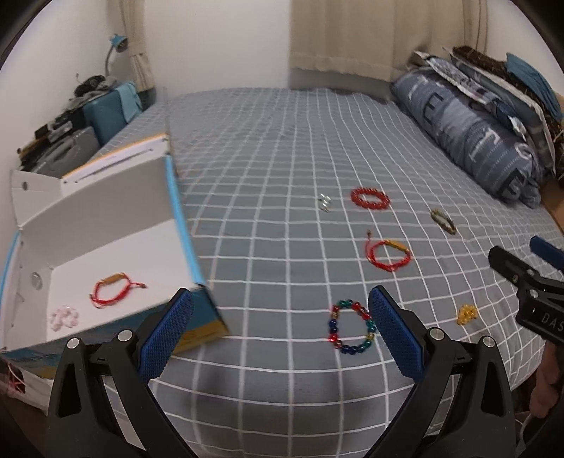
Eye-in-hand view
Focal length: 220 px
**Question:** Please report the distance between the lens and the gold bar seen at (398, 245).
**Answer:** Roughly 299 mm from the viewpoint.

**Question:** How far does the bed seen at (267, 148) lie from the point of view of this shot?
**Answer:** 566 mm or so.

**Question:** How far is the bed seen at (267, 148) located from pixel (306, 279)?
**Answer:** Somewhere around 421 mm.

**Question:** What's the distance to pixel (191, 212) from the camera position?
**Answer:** The depth is 356 mm.

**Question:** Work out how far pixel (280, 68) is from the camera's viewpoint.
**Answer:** It's 922 mm away.

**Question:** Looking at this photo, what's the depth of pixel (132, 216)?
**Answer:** 294 mm or so.

